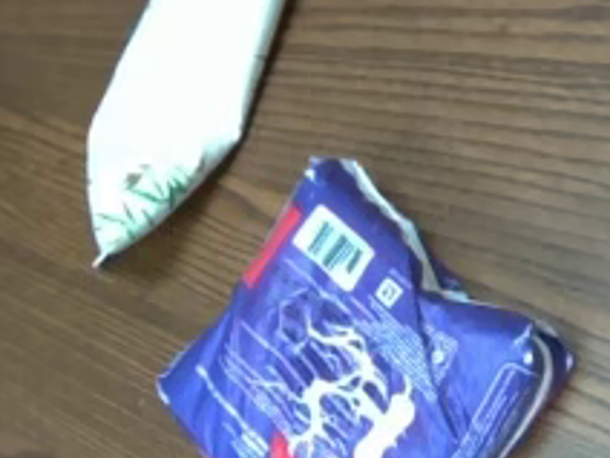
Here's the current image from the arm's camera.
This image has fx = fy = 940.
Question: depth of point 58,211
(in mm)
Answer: About 513 millimeters.

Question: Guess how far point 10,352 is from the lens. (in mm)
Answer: 506 millimeters from the camera.

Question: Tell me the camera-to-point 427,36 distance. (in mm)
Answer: That's 434 millimeters.

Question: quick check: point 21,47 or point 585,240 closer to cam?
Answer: Point 585,240, it seems.

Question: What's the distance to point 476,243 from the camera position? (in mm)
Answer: Estimated at 397 millimeters.

